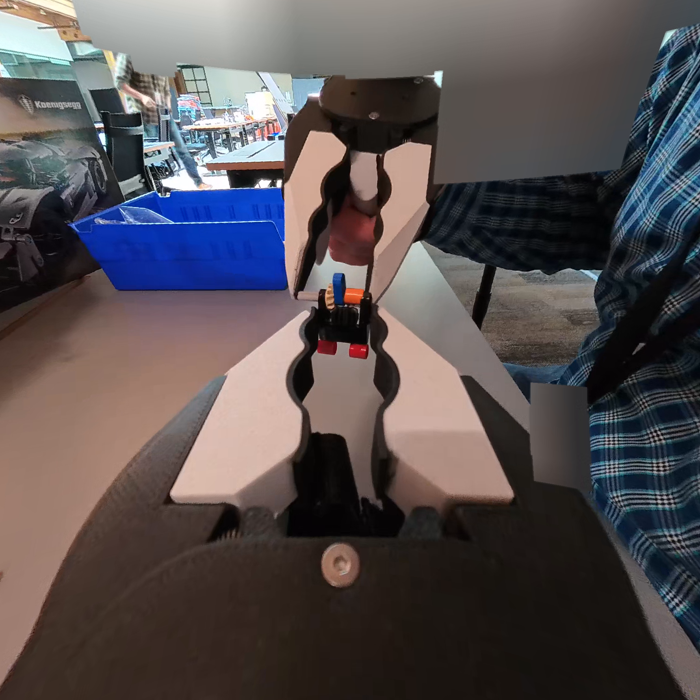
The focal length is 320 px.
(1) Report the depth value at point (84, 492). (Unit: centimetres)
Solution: 22.5 centimetres
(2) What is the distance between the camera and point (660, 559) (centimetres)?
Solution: 17.6 centimetres
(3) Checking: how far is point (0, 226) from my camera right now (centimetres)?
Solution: 41.4 centimetres
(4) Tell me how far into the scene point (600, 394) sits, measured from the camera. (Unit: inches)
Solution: 8.9 inches
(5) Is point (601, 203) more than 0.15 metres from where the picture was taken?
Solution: yes
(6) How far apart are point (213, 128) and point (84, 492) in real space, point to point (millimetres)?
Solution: 6105 millimetres
